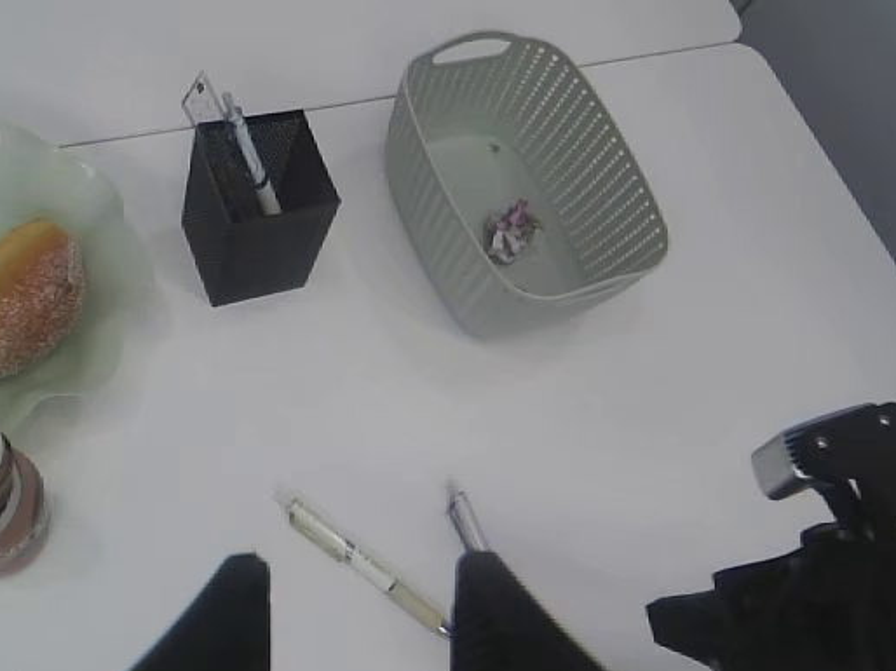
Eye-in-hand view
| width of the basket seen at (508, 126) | 17.3 centimetres. |
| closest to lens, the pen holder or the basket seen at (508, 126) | The pen holder. |
